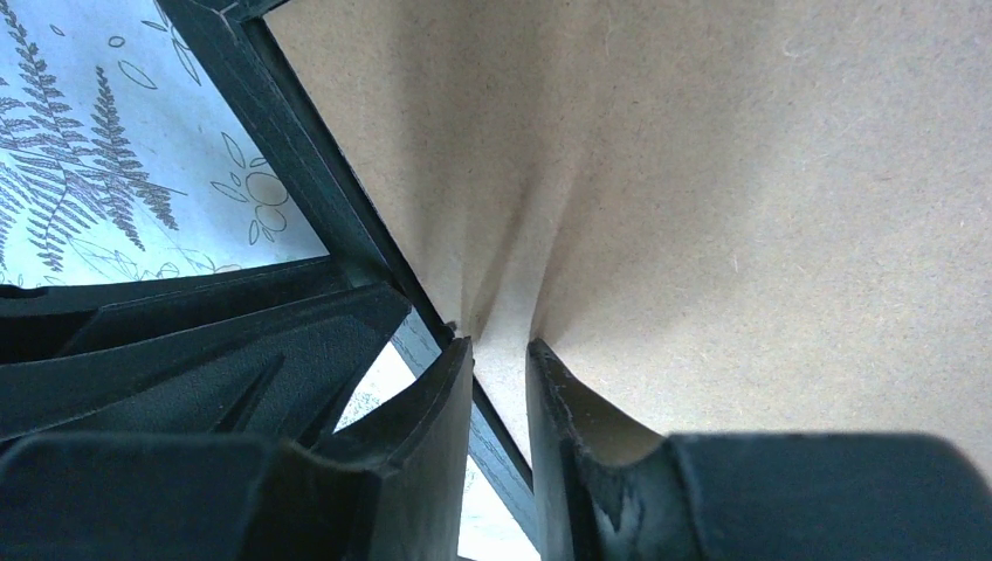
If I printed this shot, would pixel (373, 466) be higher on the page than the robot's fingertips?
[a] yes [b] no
[b] no
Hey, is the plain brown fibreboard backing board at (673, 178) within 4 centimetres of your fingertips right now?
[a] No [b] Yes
[a] No
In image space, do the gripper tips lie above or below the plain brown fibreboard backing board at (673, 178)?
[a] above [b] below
[b] below
